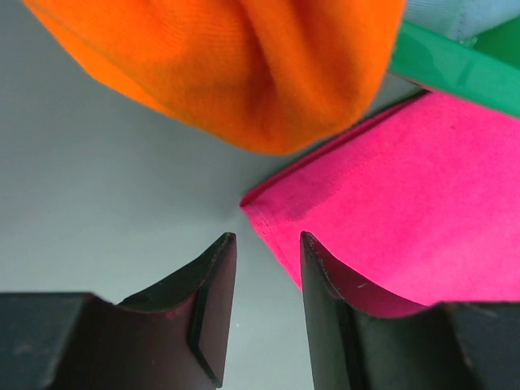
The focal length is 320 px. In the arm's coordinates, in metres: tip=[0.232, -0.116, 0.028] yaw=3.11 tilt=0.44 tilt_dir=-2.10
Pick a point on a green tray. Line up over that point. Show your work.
Green tray: at (477, 69)
Spot straight below the gripper: (259, 217)
Gap right in the picture ≈ 0.046 m
Gap up in the picture ≈ 0.076 m
Picture right, in the arm's axes = (cos(yaw), sin(yaw)) = (cos(3.11), sin(3.11)) = (-1.000, 0.032)
Picture up, in the arm's axes = (-sin(yaw), cos(yaw)) = (-0.032, -1.000)
Move = gap right × picture right + gap up × picture up = 0.046 × (-1.000, 0.032) + 0.076 × (-0.032, -1.000) = (-0.048, -0.075) m
Target = tip + move = (0.232, -0.116) + (-0.048, -0.075) = (0.184, -0.191) m
Distance to move = √((-0.048)² + (-0.075)²) = 0.089 m
Lined up before moving (within 0.02 m)? 0.089 ≥ 0.02, so no
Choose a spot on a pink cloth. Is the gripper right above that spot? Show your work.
Pink cloth: at (410, 197)
Spot straight below the gripper: (259, 217)
Gap right in the picture ≈ 0.083 m
Gap up in the picture ≈ 0.005 m
Picture right, in the arm's axes = (cos(yaw), sin(yaw)) = (cos(3.11), sin(3.11)) = (-1.000, 0.032)
Picture up, in the arm's axes = (-sin(yaw), cos(yaw)) = (-0.032, -1.000)
Move = gap right × picture right + gap up × picture up = 0.083 × (-1.000, 0.032) + 0.005 × (-0.032, -1.000) = (-0.083, -0.002) m
Target = tip + move = (0.232, -0.116) + (-0.083, -0.002) = (0.149, -0.118) m
Distance to move = √((-0.083)² + (-0.002)²) = 0.083 m
Lined up (within 0.02 m)? 0.083 ≥ 0.02, so no
